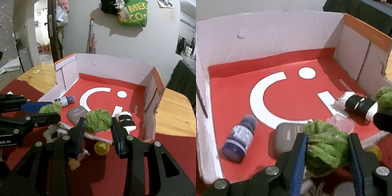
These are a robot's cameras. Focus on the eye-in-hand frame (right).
**Question:** What's the distance from my viewpoint to the green pom-pom at <325, 150>?
**Answer:** 0.106 m

**Question:** What's the distance from my viewpoint to pixel <357, 6>?
**Answer:** 0.988 m

**Question:** What's the distance from my viewpoint to the bottle at <239, 138>?
**Answer:** 0.187 m

**Question:** What's the distance from my viewpoint to pixel <288, 112>?
**Answer:** 0.261 m

**Question:** What's the distance from my viewpoint to pixel <324, 85>?
**Answer:** 0.315 m

**Question:** What's the distance from my viewpoint to pixel <355, 135>?
**Answer:** 0.109 m

**Question:** Kindly provide the distance between the bottle at <239, 138> and the green pom-pom at <325, 150>.
**Answer:** 0.115 m

**Question:** Which is more close to camera, pixel <286, 55> or pixel <288, 131>?
**Answer:** pixel <288, 131>

